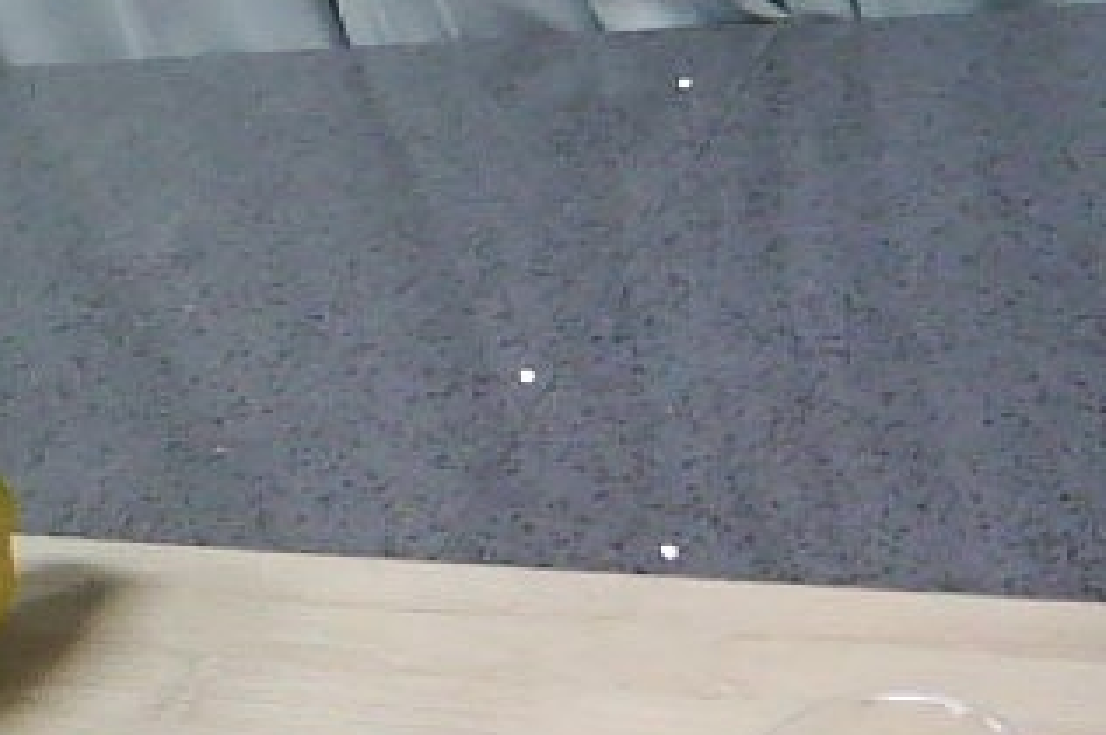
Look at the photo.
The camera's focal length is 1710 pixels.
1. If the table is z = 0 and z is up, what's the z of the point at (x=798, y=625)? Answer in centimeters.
Approximately 1.9 centimetres
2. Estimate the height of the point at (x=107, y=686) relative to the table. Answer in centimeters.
Approximately 1.9 centimetres
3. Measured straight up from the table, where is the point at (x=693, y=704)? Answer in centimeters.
Approximately 1.9 centimetres
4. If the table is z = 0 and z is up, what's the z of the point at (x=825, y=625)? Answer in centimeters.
Approximately 1.9 centimetres
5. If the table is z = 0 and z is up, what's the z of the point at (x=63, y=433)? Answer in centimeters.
Approximately 0.0 centimetres
